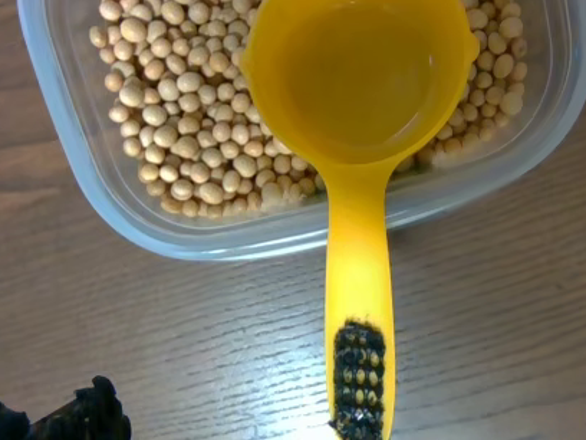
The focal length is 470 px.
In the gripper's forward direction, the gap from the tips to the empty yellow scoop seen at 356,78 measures 3 inches.
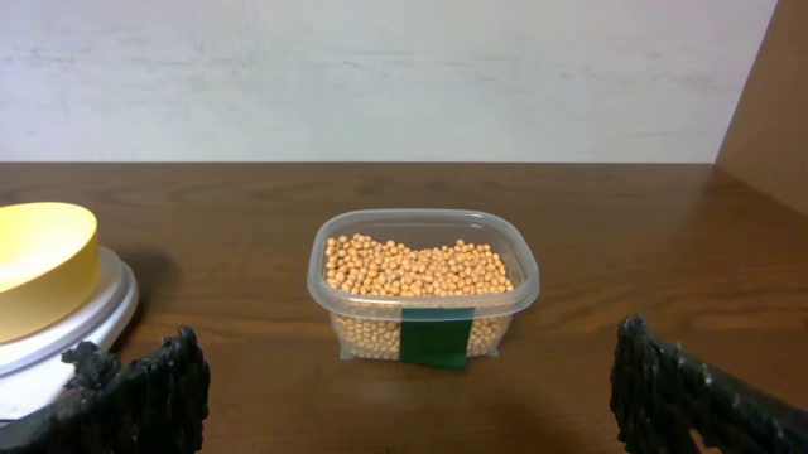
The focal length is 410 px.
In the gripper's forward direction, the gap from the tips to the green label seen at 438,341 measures 6 inches.
